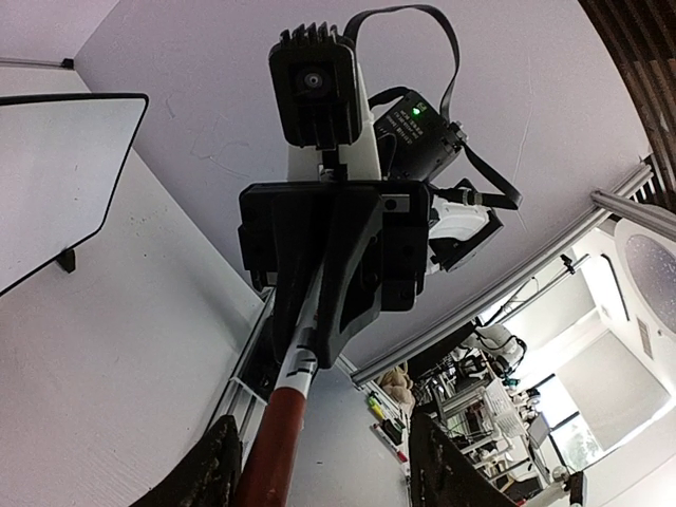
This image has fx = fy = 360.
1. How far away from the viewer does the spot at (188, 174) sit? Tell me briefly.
In this image, the depth of the spot at (188, 174) is roughly 28 inches.
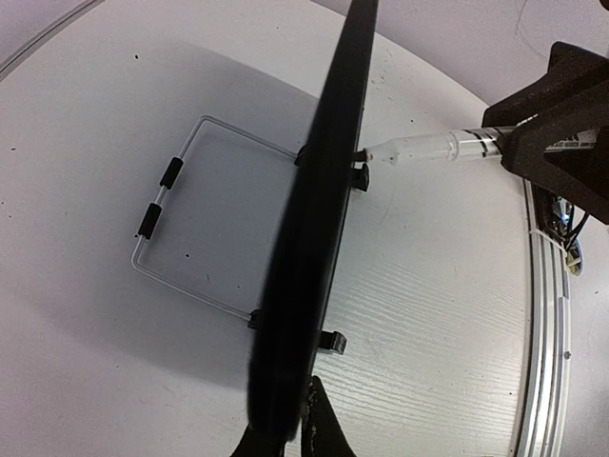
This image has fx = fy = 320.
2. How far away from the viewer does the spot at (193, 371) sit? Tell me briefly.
In this image, the depth of the spot at (193, 371) is roughly 8 inches.
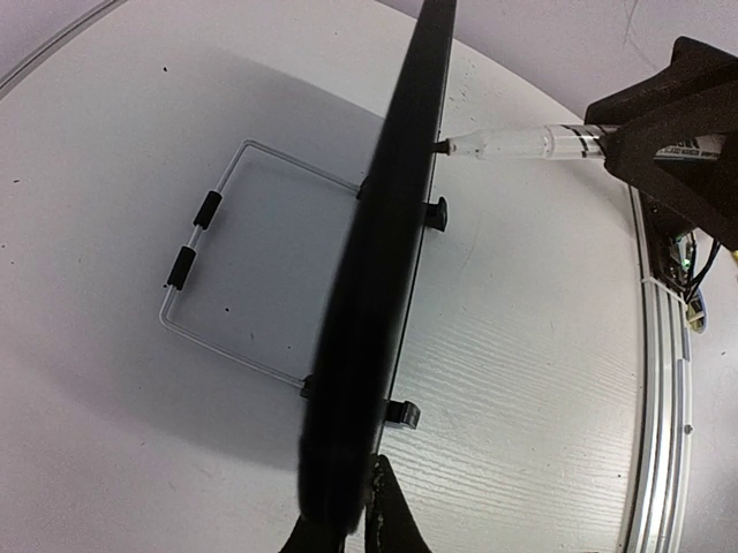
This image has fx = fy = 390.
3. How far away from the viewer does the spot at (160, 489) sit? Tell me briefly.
In this image, the depth of the spot at (160, 489) is roughly 7 inches.
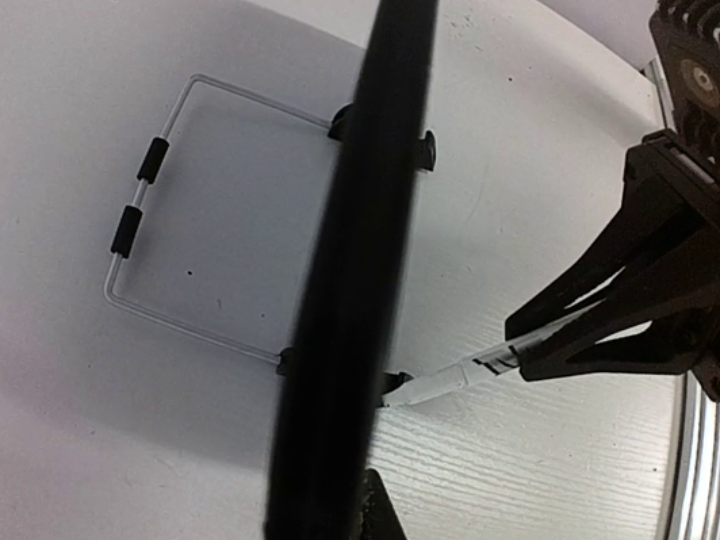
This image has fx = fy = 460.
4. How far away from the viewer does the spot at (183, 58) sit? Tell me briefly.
In this image, the depth of the spot at (183, 58) is roughly 11 inches.
